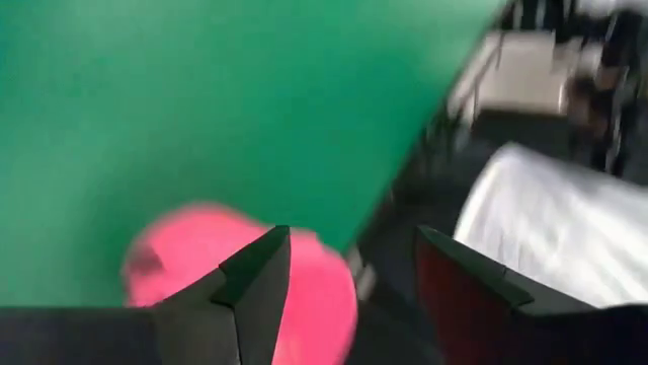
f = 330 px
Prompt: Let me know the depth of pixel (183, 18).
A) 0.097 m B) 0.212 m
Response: B)

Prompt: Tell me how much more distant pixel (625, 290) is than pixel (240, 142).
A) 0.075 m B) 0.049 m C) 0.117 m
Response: C)

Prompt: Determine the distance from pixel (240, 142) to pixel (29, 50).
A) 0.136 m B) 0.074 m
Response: A)

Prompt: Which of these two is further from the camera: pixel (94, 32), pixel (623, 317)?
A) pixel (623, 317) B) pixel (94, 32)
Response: B)

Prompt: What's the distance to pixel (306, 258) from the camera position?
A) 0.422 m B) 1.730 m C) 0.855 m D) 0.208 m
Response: D)

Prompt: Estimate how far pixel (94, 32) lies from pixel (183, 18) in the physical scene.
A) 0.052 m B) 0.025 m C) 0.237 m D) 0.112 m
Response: A)

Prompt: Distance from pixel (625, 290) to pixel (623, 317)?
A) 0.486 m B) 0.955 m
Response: A)

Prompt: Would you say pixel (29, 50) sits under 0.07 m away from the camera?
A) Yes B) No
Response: B)

